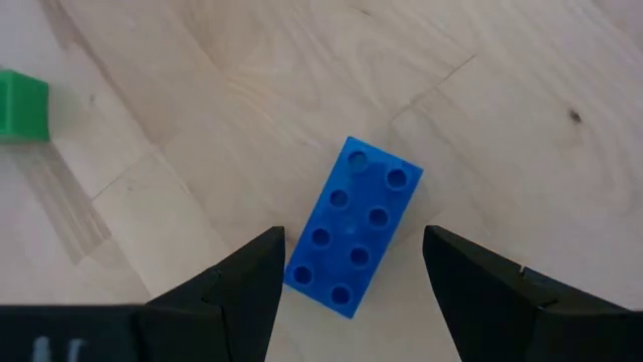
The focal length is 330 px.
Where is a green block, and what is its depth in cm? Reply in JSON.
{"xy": [23, 89], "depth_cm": 16.5}
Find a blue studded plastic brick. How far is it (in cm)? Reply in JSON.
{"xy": [374, 179], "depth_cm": 12.4}
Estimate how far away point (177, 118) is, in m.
0.16
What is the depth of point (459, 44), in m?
0.14
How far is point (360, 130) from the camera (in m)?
0.15
